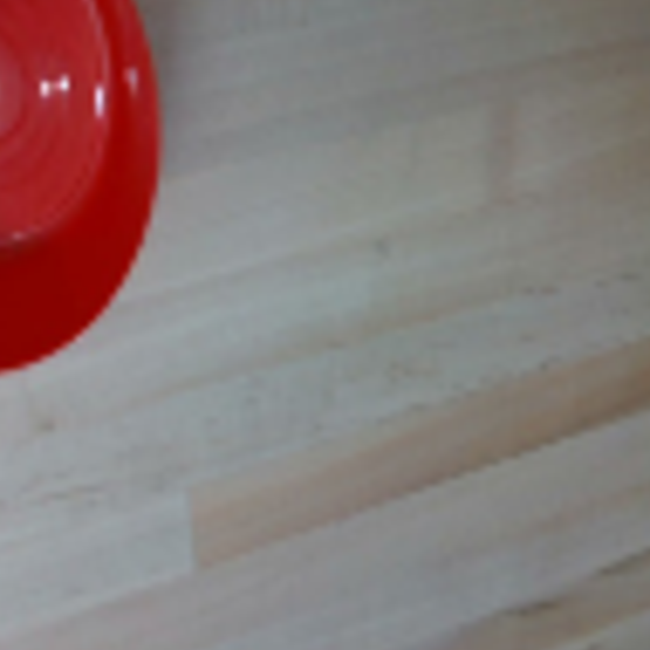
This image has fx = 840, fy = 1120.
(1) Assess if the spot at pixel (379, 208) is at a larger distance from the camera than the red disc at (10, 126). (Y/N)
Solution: Y
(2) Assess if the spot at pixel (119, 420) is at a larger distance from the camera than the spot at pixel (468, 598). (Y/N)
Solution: N
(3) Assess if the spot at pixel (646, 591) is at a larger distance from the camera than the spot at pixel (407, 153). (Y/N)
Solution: Y
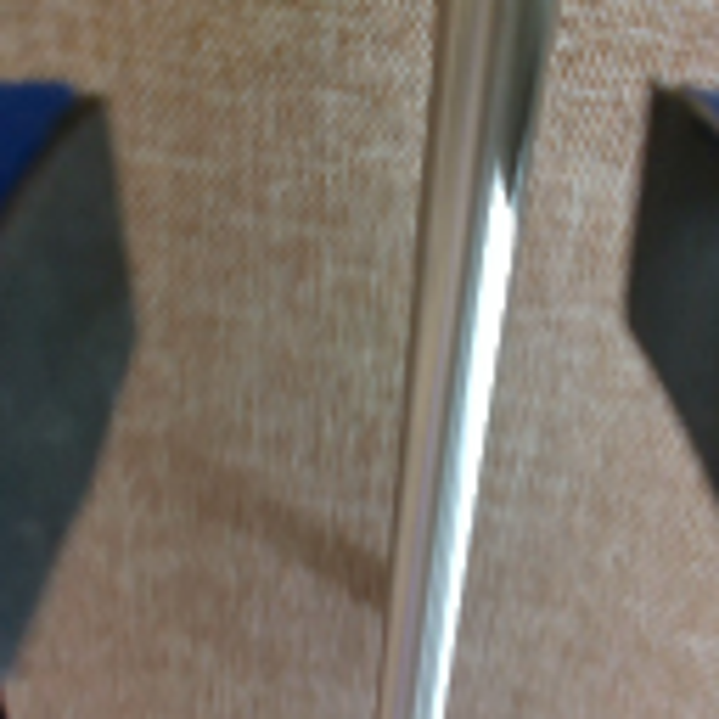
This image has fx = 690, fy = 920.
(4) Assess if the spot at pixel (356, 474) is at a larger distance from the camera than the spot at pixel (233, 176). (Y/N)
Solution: Y
